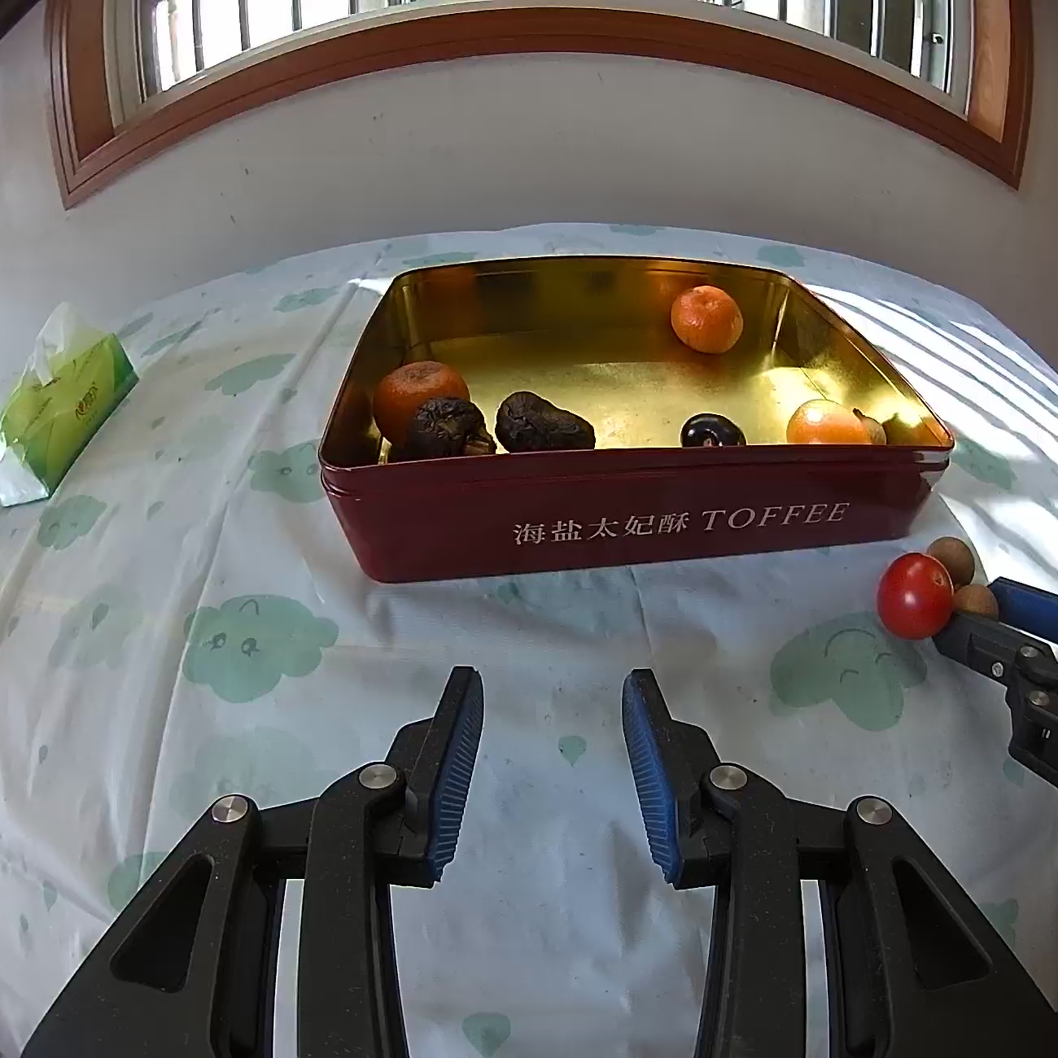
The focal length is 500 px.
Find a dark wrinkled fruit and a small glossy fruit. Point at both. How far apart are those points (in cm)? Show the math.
Dark wrinkled fruit: at (531, 424), depth ~ 17.8 cm
Small glossy fruit: at (707, 321), depth ~ 24.7 cm
Difference in the image plane ~ 12.4 cm
Depth difference = 24.7 - 17.8 = 6.9 cm
Distance = sqrt(difference in the image plane**2 + depth difference**2) = sqrt(12.4**2 + 6.9**2) = 14.2 cm
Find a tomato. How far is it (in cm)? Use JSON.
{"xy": [915, 592], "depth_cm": 13.6}
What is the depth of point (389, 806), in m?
0.065
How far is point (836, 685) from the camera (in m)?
0.142
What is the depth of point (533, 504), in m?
0.148
